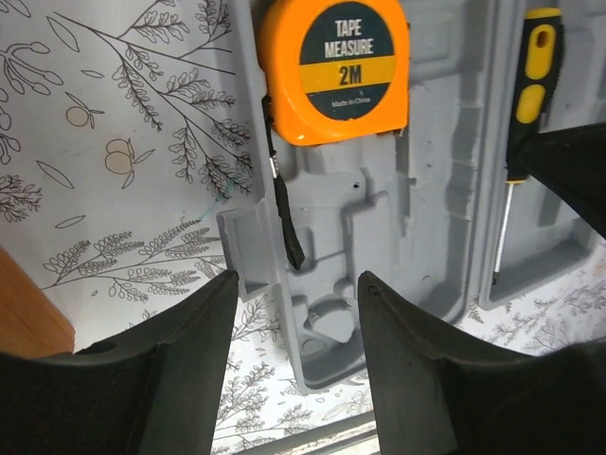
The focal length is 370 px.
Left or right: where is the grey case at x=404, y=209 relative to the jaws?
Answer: right
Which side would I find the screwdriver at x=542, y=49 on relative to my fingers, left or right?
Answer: right
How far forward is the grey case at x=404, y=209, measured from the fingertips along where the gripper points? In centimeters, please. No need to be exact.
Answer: 5
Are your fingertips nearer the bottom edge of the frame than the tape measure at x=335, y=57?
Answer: yes
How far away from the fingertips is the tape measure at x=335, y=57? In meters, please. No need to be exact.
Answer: 0.09
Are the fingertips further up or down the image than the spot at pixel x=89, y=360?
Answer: up
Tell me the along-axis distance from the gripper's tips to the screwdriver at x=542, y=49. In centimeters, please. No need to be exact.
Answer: 10
